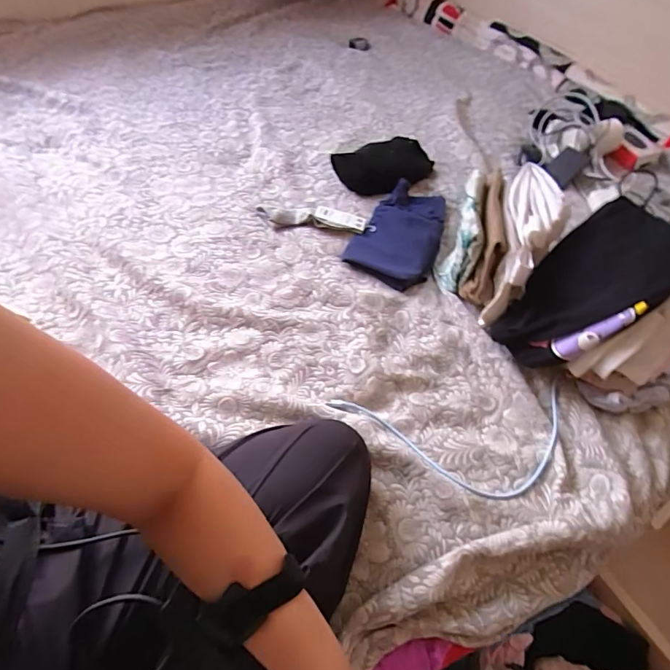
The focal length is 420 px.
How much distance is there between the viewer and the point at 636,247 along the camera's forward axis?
0.63 meters

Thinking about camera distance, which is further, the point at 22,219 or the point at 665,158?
the point at 665,158

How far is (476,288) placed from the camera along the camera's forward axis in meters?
0.74

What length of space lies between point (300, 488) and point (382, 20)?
71.08 inches

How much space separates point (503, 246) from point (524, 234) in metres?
0.05

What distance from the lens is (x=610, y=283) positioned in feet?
2.08

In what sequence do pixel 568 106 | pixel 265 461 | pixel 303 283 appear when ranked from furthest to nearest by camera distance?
pixel 568 106, pixel 303 283, pixel 265 461

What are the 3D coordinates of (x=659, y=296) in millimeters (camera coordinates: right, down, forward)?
(468, -58, 591)

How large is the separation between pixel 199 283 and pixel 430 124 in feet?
2.68

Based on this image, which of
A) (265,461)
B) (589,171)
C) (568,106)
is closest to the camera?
(265,461)

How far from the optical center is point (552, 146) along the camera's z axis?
1.09 m

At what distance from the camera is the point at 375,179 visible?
982mm

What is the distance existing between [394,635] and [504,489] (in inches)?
9.50

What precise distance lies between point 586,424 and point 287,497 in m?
0.47

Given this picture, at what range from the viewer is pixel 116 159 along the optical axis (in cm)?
103.7

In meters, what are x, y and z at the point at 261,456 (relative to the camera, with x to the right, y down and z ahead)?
(-0.087, 0.144, 0.522)

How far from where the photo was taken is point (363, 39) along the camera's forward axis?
59.26 inches

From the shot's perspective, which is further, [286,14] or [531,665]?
[286,14]

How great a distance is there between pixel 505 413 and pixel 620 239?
33.3 centimetres

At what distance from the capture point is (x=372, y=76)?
1.31 meters

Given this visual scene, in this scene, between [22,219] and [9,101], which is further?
[9,101]

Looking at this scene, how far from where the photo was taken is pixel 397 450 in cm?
61.2

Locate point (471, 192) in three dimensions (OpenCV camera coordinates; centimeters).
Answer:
(24.0, -25.1, 72.0)
